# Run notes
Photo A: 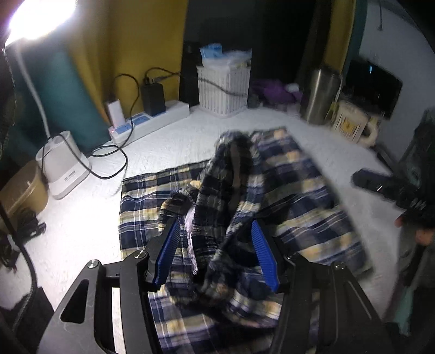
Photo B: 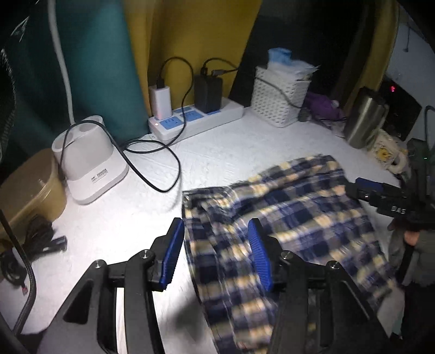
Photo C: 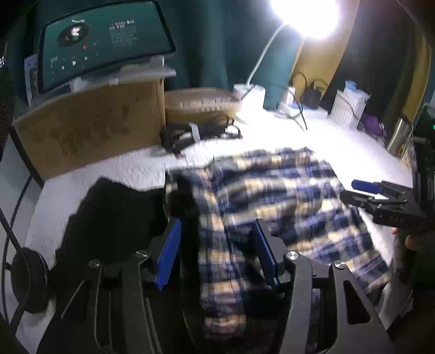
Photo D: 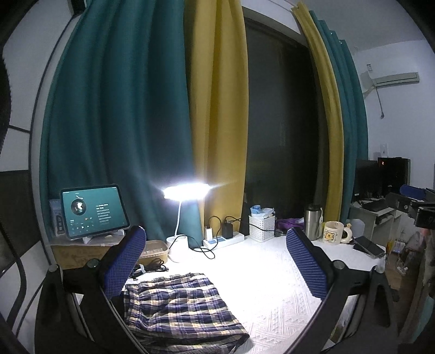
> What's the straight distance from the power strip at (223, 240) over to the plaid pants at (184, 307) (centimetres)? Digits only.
40.6
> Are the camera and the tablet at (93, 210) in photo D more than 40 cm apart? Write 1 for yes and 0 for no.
1
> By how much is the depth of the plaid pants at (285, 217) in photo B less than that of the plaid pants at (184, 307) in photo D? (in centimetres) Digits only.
15.0
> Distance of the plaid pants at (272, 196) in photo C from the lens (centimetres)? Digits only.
14.9
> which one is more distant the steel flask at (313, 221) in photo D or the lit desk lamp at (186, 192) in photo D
steel flask
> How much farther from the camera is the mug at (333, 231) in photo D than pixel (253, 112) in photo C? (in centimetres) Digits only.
21.7
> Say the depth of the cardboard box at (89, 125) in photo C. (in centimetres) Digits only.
19.5
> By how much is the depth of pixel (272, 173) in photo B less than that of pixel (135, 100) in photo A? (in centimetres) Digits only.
12.1
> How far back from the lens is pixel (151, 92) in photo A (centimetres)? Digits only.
28.8
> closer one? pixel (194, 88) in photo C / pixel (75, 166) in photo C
pixel (75, 166) in photo C
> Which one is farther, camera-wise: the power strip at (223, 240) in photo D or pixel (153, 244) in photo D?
power strip at (223, 240) in photo D
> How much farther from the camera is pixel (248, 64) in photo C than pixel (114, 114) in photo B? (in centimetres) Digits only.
9.8
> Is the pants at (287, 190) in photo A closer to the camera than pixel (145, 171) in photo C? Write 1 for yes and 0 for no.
1
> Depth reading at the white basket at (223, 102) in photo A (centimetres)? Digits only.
34.0
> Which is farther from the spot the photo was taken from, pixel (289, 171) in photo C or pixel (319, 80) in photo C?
pixel (319, 80) in photo C
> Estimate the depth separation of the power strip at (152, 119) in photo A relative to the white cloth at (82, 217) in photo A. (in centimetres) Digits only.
13.3
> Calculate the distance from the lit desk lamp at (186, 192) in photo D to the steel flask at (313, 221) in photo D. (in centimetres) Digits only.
54.7
